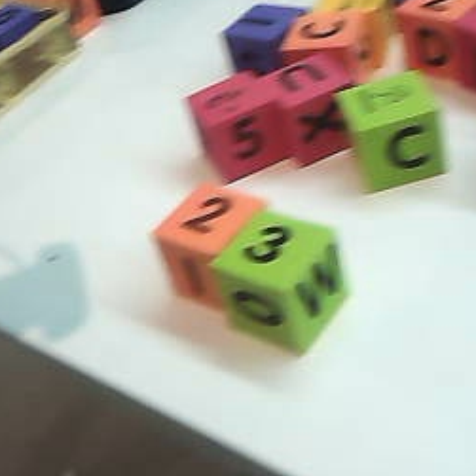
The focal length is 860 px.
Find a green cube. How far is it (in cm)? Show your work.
Pixel: (281, 279)
Edges: (219, 254), (341, 301)
Size in pixels = sqrt((341 - 219)^2 + (301 - 254)^2) = 131 px
Actual size ≈ 7.3 cm
Distance = focal length * actual size / size in pixels = 860 * 7.3 / 131 = 47.9 cm
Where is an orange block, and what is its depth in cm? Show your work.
Pixel: (196, 232)
Edges: (176, 291), (222, 189)
Size in pixels = sqrt((222 - 176)^2 + (291 - 189)^2) = 112 px
Actual size ≈ 6.7 cm
Distance = focal length * actual size / size in pixels = 860 * 6.7 / 112 = 51.4 cm
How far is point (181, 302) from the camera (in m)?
0.519
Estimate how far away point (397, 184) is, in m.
0.546
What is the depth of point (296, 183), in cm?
57.8
